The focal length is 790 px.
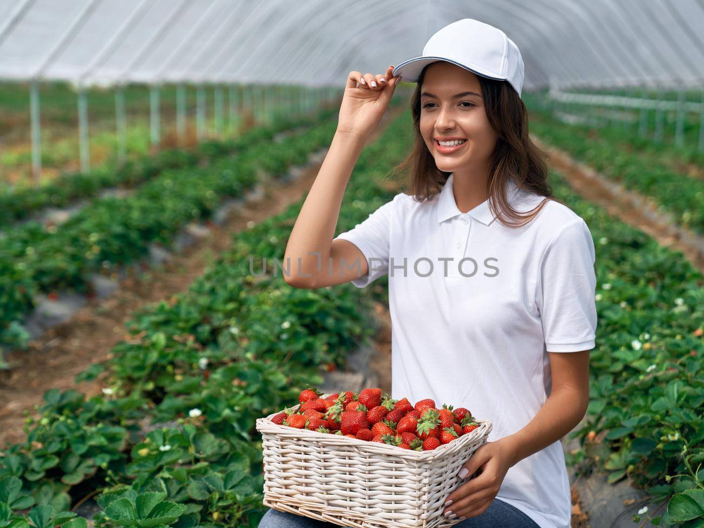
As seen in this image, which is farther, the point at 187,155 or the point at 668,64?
the point at 668,64

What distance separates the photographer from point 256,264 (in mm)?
5288

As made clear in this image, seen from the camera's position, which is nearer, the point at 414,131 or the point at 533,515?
the point at 533,515

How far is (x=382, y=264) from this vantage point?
2.04 meters

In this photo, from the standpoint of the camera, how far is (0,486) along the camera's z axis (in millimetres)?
2264

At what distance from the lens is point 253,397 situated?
9.89 ft

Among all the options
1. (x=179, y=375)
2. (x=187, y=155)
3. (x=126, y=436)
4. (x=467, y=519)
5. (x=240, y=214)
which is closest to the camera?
(x=467, y=519)

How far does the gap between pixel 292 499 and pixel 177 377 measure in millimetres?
2165

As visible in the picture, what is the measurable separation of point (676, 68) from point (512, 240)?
15.2 meters

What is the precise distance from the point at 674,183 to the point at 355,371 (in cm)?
701

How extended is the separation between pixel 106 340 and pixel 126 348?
180 cm

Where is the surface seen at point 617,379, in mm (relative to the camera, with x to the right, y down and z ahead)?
(1160, 503, 3408)

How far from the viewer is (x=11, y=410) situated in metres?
4.27

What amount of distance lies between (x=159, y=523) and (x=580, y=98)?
27.7 meters

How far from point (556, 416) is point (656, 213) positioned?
8.64 metres

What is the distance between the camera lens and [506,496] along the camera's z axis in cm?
173

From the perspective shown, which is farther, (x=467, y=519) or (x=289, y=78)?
(x=289, y=78)

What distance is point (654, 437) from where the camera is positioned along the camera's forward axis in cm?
250

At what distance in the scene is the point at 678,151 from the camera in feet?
45.8

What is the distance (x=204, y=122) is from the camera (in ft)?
55.2

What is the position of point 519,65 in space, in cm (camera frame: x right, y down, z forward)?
(37, -44, 175)

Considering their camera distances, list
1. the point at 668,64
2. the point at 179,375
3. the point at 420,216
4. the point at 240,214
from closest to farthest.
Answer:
1. the point at 420,216
2. the point at 179,375
3. the point at 240,214
4. the point at 668,64

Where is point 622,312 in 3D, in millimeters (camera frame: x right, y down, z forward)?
(1317, 236, 3791)
